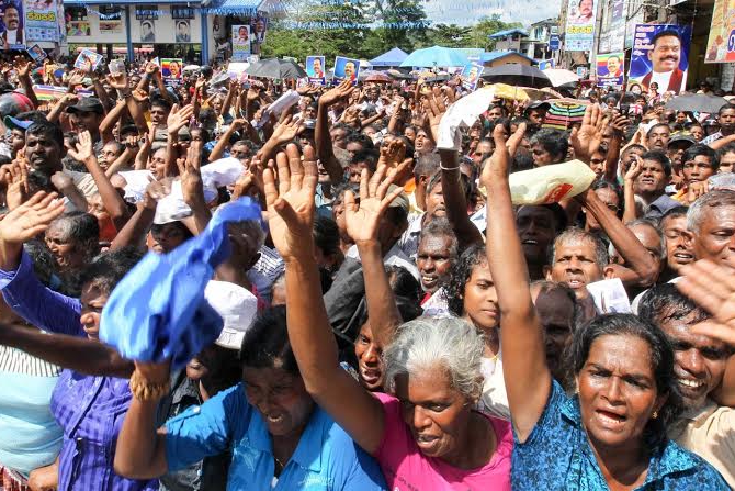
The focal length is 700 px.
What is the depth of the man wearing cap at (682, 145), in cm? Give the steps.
Opposite edges: (669, 158), (692, 136)
Physical size ≈ 32.8 cm
Apparent size = √((692 - 669)² + (158 - 136)²) = 32 px
Depth = focal length × physical size / apparent size = 700 × 32.8 / 32 = 717.5 cm
